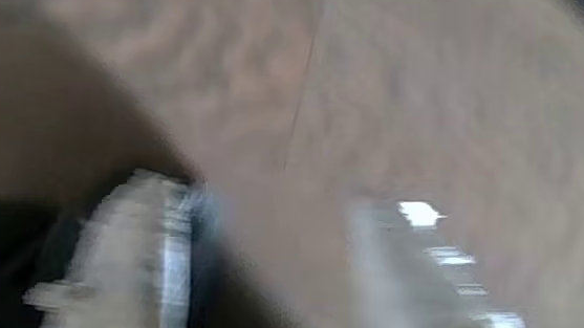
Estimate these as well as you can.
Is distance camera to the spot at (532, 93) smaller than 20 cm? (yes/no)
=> No.
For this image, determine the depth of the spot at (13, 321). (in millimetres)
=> Approximately 335 mm.
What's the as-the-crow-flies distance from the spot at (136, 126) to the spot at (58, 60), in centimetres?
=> Approximately 8 cm.
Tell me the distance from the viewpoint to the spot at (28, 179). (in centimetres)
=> Approximately 59 cm.
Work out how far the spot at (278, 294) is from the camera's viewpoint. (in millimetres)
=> Approximately 494 mm.
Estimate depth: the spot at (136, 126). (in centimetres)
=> Approximately 48 cm.
